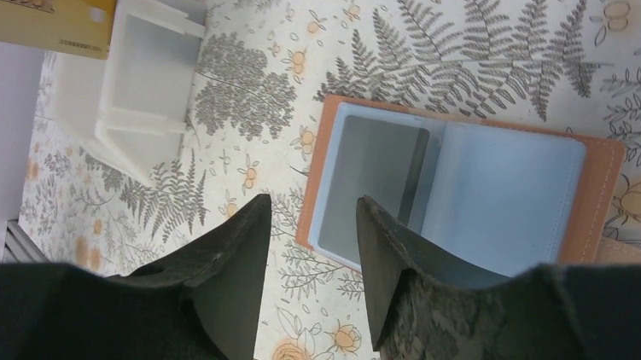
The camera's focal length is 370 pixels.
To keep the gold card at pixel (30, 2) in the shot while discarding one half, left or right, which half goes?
Right
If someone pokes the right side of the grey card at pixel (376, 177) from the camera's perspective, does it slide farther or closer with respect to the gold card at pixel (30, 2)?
Closer
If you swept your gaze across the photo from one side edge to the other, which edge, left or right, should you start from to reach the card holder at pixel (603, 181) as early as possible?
Right
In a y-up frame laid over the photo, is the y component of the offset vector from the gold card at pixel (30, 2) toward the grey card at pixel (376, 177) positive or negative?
Negative
